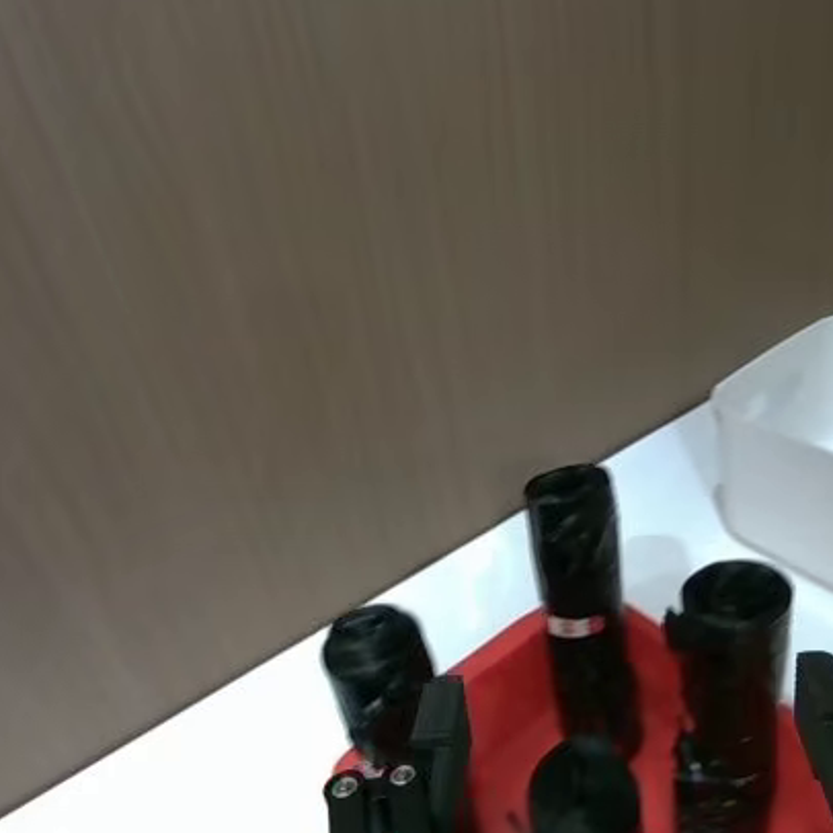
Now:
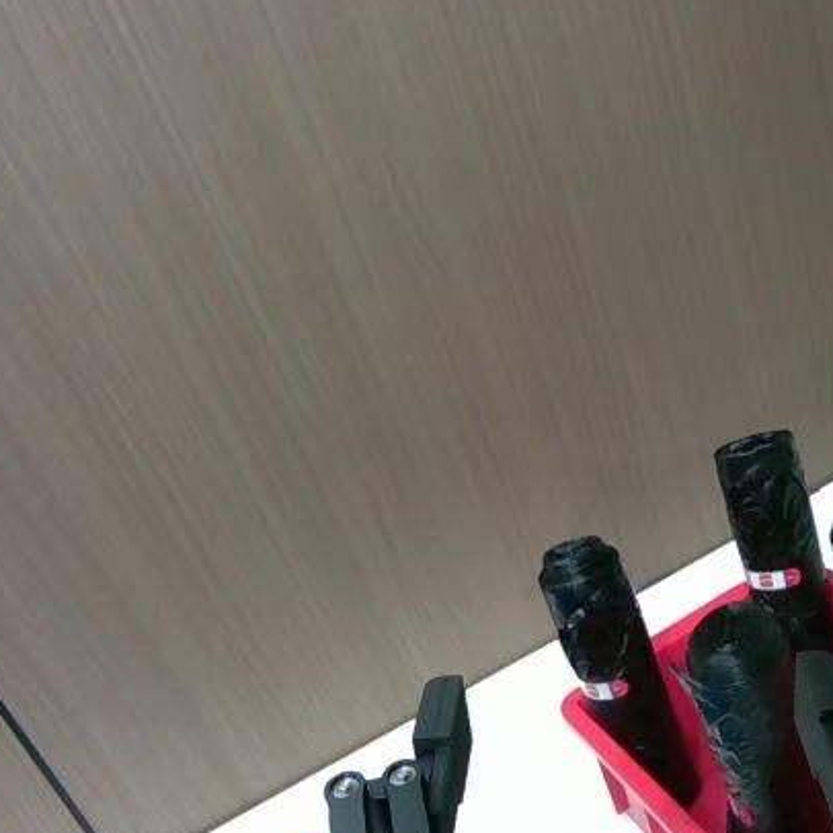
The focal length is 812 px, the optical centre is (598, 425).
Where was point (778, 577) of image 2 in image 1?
[581, 625]
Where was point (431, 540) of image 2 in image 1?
[155, 544]
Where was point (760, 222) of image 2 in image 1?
[569, 191]
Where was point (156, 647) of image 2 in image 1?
out of view
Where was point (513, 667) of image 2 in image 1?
[251, 675]
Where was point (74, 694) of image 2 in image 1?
out of view
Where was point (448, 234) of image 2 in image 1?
[198, 169]
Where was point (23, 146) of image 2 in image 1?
out of view
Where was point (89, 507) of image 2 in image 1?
out of view
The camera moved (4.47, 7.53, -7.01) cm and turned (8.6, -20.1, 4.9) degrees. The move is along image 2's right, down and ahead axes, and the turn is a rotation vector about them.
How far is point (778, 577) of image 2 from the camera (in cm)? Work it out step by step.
Match in image 1: (581, 625)
Lens distortion: small
With the camera's turn undone = (581, 625) rotated by (-8.6, 20.1, -4.9) degrees = (909, 766)
Parallax in y = 766 − 577 = 189 px
Pixels from centre = 766 − 425 = 341 px
Depth = (focal length × move down − pixels from centre × move ahead) / parallax = (812 × 7.53 − 341 × (-7.01)) / 189 = (6114.36 − (-2390.41)) / 189 = 8504.77 / 189 = 45.0 cm
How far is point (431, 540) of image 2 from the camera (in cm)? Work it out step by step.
Match in image 1: (155, 544)
Lens distortion: small
With the camera's turn undone = (155, 544) rotated by (-8.6, 20.1, -4.9) degrees = (483, 676)
Parallax in y = 676 − 540 = 136 px
Pixels from centre = 676 − 425 = 251 px
Depth = (focal length × move down − pixels from centre × move ahead) / parallax = (812 × 7.53 − 251 × (-7.01)) / 136 = (6114.36 − (-1759.51)) / 136 = 7873.87 / 136 = 57.9 cm
